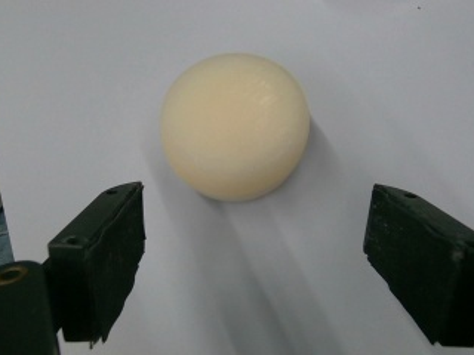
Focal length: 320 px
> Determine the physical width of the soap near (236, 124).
Something like 6.1 cm.
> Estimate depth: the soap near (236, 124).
12.6 cm or so.
